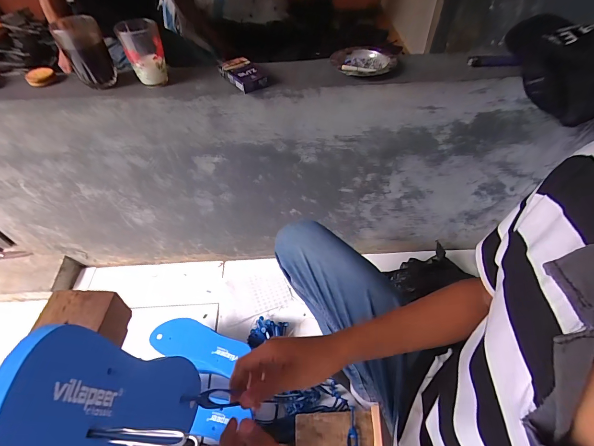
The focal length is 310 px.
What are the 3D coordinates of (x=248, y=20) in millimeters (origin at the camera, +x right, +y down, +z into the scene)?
(-265, -1113, 1691)

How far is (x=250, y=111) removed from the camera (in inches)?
22.33

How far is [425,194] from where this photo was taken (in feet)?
2.430

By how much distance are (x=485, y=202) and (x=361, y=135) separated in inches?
15.19

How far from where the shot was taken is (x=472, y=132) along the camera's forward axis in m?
0.609

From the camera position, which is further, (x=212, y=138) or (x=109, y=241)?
(x=109, y=241)

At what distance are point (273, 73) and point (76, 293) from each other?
0.472 metres

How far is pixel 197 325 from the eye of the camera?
2.342 ft

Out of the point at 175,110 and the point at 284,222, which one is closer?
the point at 175,110

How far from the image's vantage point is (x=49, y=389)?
6.62 inches

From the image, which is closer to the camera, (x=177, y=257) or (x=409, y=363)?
(x=409, y=363)

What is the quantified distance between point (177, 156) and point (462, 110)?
565mm

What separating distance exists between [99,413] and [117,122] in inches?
20.82

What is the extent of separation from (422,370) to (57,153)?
78.4cm

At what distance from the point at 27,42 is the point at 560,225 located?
6.928 ft

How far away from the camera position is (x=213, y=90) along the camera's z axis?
0.548 metres

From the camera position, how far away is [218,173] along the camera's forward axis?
2.230 ft

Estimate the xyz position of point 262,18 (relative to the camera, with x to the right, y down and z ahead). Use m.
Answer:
(-0.190, -1.117, 1.680)

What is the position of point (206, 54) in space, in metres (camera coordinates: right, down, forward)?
(-0.438, -0.814, 1.491)

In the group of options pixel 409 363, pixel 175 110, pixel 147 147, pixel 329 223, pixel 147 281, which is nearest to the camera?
pixel 409 363

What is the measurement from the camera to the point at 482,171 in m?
0.691

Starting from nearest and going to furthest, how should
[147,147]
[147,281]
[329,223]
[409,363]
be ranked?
1. [409,363]
2. [147,147]
3. [329,223]
4. [147,281]

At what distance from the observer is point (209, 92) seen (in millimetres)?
547
